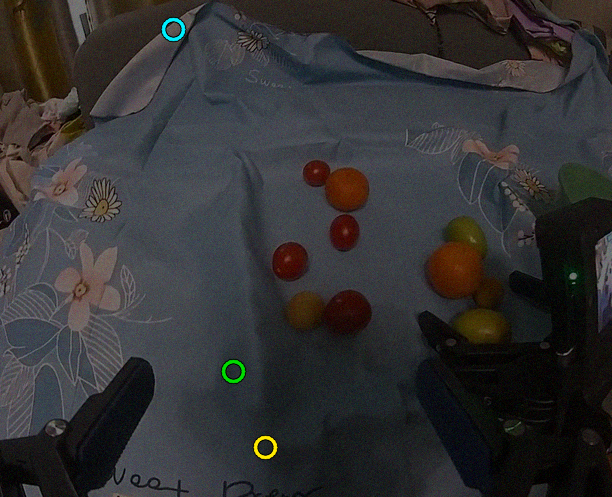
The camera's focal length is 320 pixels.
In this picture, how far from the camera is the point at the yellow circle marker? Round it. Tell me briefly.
Maybe 6 inches.
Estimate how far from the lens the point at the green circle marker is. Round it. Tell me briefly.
Depth: 7 inches.
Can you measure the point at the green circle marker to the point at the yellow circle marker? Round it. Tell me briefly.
roughly 2 inches
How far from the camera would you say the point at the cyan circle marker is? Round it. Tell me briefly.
About 17 inches from the camera.
